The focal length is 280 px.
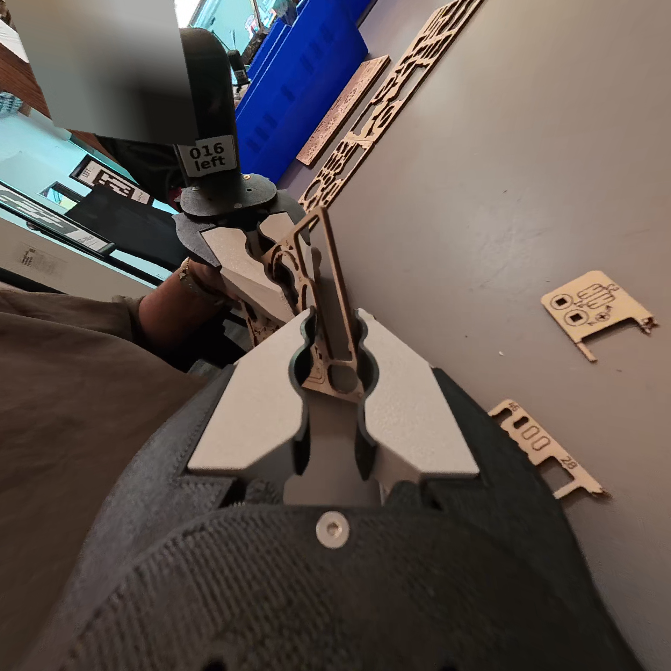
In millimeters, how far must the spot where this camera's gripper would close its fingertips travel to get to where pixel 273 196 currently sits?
121

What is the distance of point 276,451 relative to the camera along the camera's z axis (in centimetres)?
6.7

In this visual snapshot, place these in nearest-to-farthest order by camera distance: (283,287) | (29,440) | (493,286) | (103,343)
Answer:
(493,286)
(283,287)
(29,440)
(103,343)

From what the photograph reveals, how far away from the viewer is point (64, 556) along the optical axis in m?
0.160

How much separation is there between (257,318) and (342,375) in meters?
0.082

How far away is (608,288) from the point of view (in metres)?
0.107

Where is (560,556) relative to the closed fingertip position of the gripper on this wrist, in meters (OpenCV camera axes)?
(0.040, 0.054, -0.103)

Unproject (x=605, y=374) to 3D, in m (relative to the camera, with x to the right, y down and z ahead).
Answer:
(0.095, 0.014, 0.100)

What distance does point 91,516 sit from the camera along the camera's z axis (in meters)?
0.178

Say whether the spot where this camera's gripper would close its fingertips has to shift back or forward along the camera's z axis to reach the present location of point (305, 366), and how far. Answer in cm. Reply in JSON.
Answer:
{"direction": "back", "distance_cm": 4.6}

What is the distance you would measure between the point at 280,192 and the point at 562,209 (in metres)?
0.189

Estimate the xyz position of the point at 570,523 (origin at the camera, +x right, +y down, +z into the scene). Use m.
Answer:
(0.076, 0.061, 0.091)

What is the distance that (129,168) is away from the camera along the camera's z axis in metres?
0.930

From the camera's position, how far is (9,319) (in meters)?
0.252

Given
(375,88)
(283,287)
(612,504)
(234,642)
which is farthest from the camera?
(375,88)

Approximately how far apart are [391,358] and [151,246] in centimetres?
134.6

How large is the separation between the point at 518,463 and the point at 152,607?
0.243 feet

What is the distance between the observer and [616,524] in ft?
0.276

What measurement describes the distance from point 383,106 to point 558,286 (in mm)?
309

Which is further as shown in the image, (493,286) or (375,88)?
(375,88)

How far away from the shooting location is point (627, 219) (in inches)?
4.48

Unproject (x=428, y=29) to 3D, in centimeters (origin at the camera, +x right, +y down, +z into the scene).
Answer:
(10.5, -34.6, 31.9)

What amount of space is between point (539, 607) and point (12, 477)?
10.77 inches

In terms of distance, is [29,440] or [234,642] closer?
[234,642]

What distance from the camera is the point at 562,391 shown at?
0.106 metres

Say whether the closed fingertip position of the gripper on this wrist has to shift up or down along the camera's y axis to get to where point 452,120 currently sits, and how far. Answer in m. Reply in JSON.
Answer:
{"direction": "up", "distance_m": 0.156}
